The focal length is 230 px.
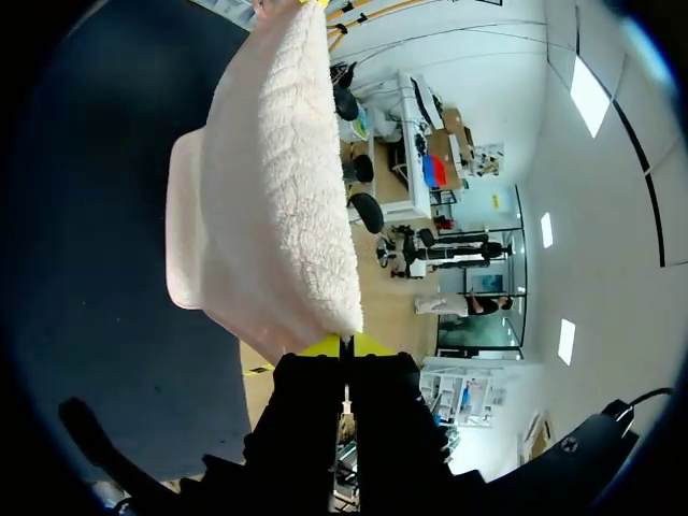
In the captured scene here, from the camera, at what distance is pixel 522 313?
3.52m

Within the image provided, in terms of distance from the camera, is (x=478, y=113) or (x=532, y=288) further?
(x=532, y=288)

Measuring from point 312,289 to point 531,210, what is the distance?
5.49m

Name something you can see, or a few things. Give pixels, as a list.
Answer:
- towel (268, 195)

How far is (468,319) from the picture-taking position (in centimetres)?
424.0

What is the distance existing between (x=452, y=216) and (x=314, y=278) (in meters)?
5.45

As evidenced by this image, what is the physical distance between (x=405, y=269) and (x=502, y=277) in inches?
116.10

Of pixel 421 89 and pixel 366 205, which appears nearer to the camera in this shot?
pixel 366 205

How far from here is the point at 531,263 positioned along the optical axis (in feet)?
11.92

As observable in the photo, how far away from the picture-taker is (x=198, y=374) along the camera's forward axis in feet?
1.03

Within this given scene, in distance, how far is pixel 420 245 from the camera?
276.3 centimetres

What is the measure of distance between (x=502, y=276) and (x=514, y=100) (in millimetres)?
3572

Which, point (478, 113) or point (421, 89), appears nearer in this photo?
point (421, 89)

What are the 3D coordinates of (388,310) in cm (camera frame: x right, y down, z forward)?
(46.4, 64.0, 261.0)

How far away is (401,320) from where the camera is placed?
2.92 meters

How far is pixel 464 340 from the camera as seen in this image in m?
4.13

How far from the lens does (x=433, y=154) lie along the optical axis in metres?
2.47

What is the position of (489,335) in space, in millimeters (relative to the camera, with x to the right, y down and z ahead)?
(2902, 1653, 3831)
